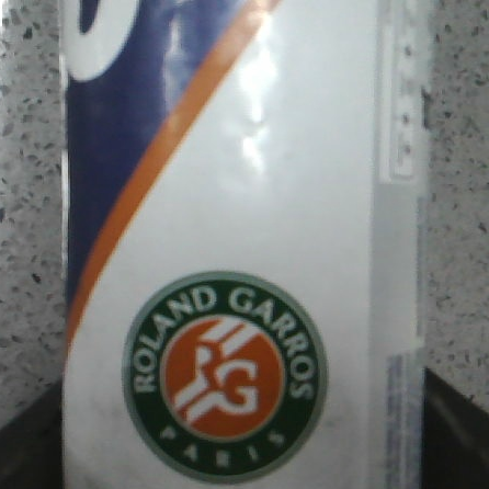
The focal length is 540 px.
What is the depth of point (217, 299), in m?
0.072
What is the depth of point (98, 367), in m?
0.074
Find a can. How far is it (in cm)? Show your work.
Location: (225, 219)
Edge pixels: (67, 263), (419, 263)
Apparent span = 419 - 67 = 352 px
Real span ≈ 5.0 cm
Distance = focal length * real span / apparent span = 540 * 5.0 / 352 = 7.7 cm
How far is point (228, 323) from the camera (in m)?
0.073
